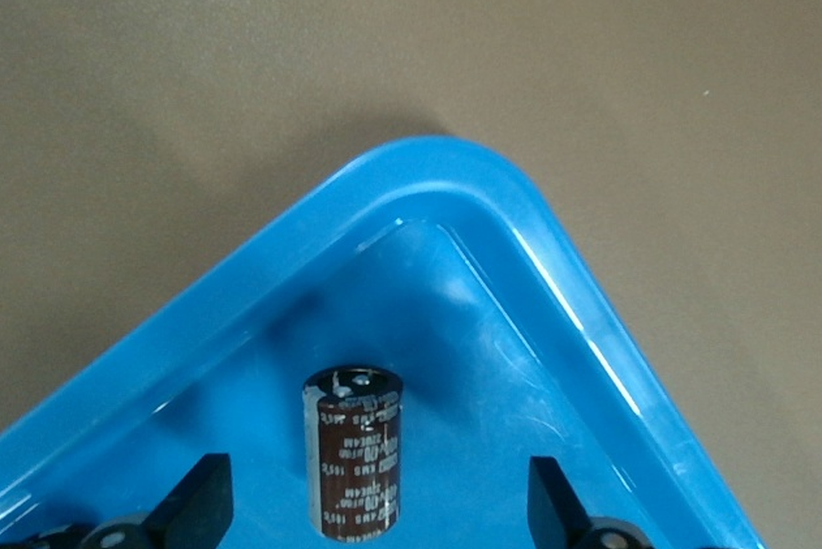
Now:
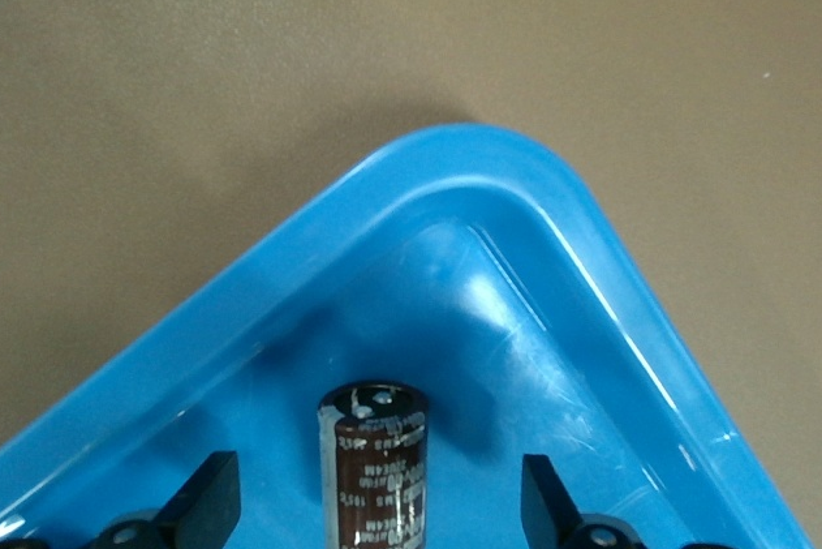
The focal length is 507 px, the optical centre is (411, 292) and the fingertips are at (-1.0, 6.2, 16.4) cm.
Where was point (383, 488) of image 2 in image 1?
[360, 458]
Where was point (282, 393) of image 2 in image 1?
[270, 373]
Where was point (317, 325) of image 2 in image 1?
[303, 312]
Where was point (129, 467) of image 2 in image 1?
[132, 440]
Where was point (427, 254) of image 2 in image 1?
[402, 251]
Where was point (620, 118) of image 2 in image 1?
[577, 128]
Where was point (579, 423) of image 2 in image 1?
[540, 404]
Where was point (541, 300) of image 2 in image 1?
[505, 294]
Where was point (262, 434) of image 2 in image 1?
[252, 412]
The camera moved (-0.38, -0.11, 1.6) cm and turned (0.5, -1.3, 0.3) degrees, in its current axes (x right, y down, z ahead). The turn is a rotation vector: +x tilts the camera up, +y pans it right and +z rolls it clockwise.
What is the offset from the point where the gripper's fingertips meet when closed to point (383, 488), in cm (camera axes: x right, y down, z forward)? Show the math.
Same point in image 1: (360, 458)
Lens distortion: small
Corrected for the turn = (360, 458) rotated by (-0.5, 1.3, -0.3) degrees = (372, 463)
Shift in y = 463 - 488 = -25 px
Pixels from centre = 463 - 292 = 171 px
Depth = (focal length × move down - pixels from centre × move ahead) / shift = (507 × (-0.11) - 171 × 1.6) / (-25) = (-55.77 - 273.6) / (-25) = -329.37 / (-25) = 13.2 cm
Right of the camera = (x - centre x) × depth / focal length = (383 - 411) × 13.2 / 507 = -0.7 cm
Down from the camera = (y - centre y) × depth / focal length = (488 - 292) × 13.2 / 507 = 5.1 cm
From the fingertips = (right, down, depth) - fingertips = (-0.7, 5.1, 13.2) - (-1.0, 6.2, 16.4) = (0.3, -1.1, -3.2) cm
Would the fingertips close on that exact spot? maybe
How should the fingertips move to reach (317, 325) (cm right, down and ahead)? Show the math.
Same point in image 1: (303, 312)
Lens distortion: small
Corrected for the turn = (303, 312) rotated by (-0.5, 1.3, -0.3) degrees = (315, 317)
Shift in y = 317 - 325 = -8 px, too small to triangulate
Depth ≈ 14.7 cm
Right of the camera = (x - centre x) × depth / focal length = (317 - 411) × 14.7 / 507 = -2.7 cm
Down from the camera = (y - centre y) × depth / focal length = (325 - 292) × 14.7 / 507 = 1.0 cm
From the fingertips = (right, down, depth) - fingertips = (-2.7, 1.0, 14.7) - (-1.0, 6.2, 16.4) = (-1.7, -5.2, -1.7) cm
Would the fingertips close on that exact spot? no
